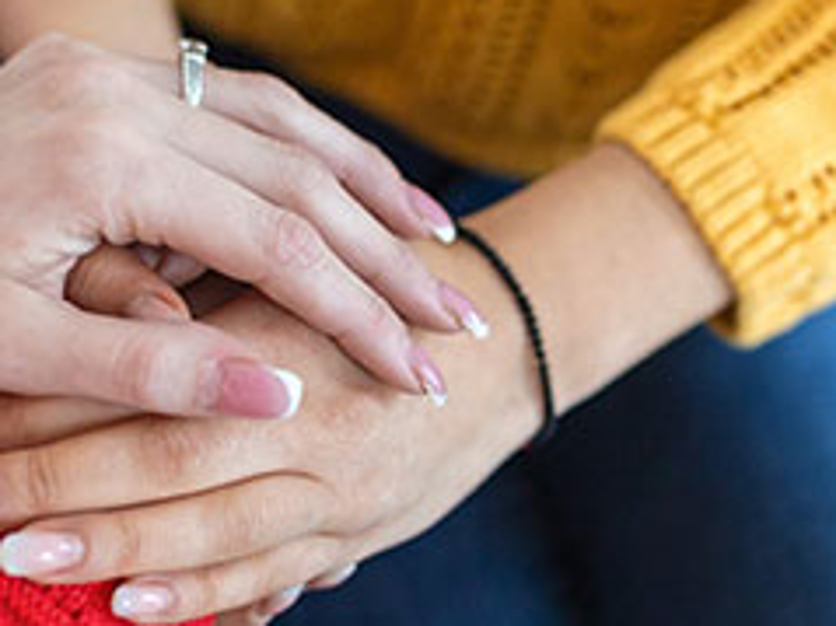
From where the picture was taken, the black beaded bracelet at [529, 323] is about 0.567 m away.
